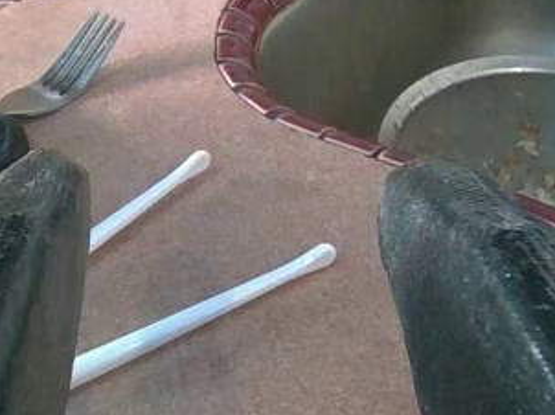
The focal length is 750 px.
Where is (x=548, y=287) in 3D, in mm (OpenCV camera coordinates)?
(24, 7, 71)

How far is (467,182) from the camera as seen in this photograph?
0.300 feet

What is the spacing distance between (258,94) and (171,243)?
7.8cm

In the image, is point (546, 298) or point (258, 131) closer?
point (546, 298)

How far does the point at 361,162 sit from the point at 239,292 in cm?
6.5

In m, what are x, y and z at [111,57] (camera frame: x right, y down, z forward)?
(-0.069, -0.062, 0.299)

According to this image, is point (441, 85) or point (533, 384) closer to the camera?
point (533, 384)

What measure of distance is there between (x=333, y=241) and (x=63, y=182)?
0.129 m

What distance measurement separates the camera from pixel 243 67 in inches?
11.33

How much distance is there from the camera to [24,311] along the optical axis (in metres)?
0.067

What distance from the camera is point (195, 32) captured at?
307 mm

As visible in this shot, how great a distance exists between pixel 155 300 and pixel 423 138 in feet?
0.839

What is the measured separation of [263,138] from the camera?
0.249 meters

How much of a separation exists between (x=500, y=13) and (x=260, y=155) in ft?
1.073

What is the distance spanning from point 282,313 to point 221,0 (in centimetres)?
17.9

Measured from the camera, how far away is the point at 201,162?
0.773 feet

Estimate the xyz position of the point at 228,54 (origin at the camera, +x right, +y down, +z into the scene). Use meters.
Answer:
(-0.020, -0.062, 0.295)

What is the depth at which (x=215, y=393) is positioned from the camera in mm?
180

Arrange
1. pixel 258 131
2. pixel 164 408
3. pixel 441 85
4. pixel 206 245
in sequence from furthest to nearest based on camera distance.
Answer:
pixel 441 85 > pixel 258 131 > pixel 206 245 > pixel 164 408

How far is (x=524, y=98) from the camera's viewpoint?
442mm

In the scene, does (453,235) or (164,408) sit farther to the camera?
(164,408)

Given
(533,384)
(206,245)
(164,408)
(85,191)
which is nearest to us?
(533,384)

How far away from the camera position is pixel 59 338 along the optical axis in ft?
0.266
